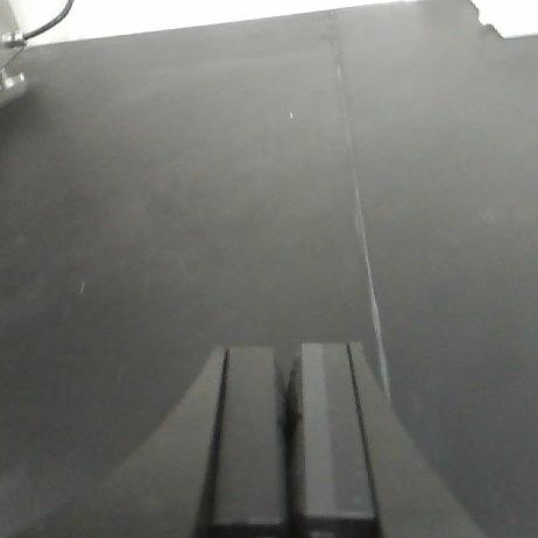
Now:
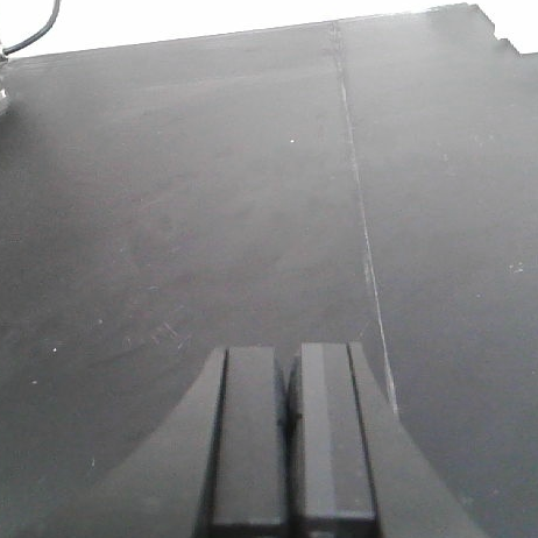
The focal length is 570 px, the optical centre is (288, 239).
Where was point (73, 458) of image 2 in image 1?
[105, 365]
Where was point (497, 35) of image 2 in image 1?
[482, 21]
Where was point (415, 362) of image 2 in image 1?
[396, 289]
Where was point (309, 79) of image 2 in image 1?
[307, 62]
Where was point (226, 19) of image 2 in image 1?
[229, 8]
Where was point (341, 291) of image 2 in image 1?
[334, 236]
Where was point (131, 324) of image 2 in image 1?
[149, 265]
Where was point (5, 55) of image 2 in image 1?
[24, 40]
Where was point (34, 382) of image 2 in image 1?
[67, 310]
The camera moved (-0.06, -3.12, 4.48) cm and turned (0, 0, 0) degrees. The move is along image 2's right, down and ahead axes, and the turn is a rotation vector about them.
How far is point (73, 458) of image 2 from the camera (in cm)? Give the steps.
Same point in image 1: (105, 365)
Lens distortion: small
With the camera's turn undone = (105, 365) rotated by (0, 0, 0) degrees = (105, 365)
Shift in y = 365 - 458 = -93 px
Pixels from centre = 365 - 239 = 126 px
Depth = (focal length * move down - pixels from centre * move ahead) / shift = (570 * (-3.12) - 126 * 4.48) / (-93) = (-1778.4 - 564.48) / (-93) = -2342.88 / (-93) = 25.2 cm
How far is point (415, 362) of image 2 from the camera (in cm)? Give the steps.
Same point in image 1: (396, 289)
Lens distortion: small
With the camera's turn undone = (396, 289) rotated by (0, 0, 0) degrees = (396, 289)
Shift in y = 289 - 362 = -73 px
Pixels from centre = 289 - 239 = 50 px
Depth = (focal length * move down - pixels from centre * move ahead) / shift = (570 * (-3.12) - 50 * 4.48) / (-73) = (-1778.4 - 224) / (-73) = -2002.4 / (-73) = 27.4 cm
